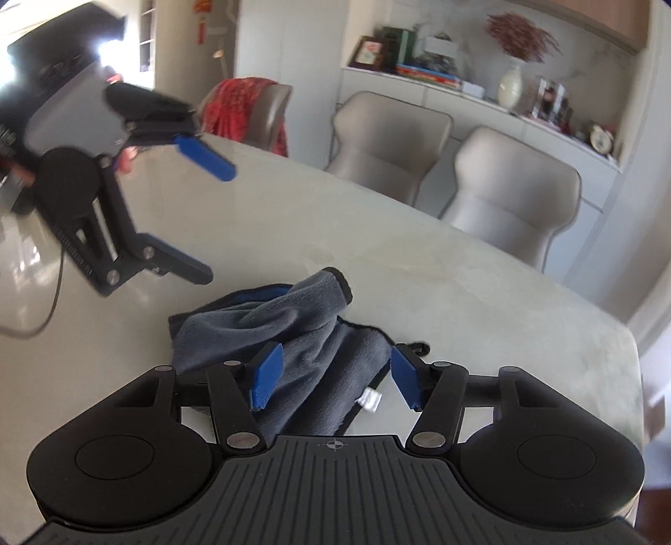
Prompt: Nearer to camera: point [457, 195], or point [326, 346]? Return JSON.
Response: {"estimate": "point [326, 346]"}

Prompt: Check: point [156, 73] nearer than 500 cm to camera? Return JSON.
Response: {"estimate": true}

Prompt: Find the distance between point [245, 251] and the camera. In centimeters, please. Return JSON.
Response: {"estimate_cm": 42.7}

